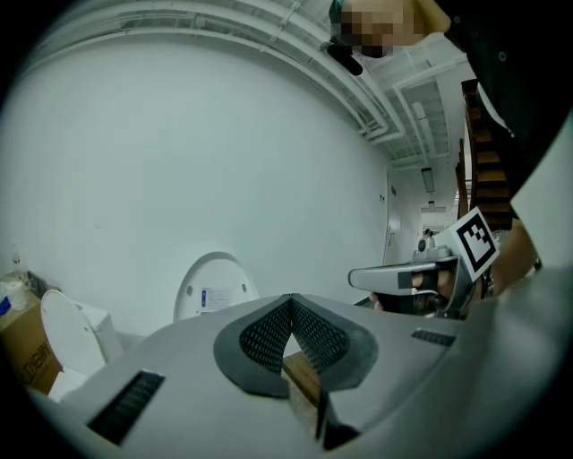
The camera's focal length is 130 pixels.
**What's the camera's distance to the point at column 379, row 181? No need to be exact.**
169 cm

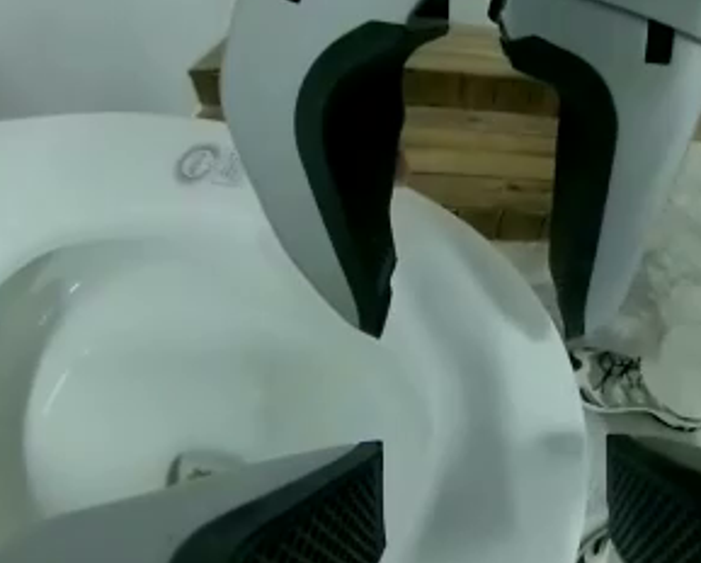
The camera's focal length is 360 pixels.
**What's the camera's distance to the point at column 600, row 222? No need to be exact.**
8 cm

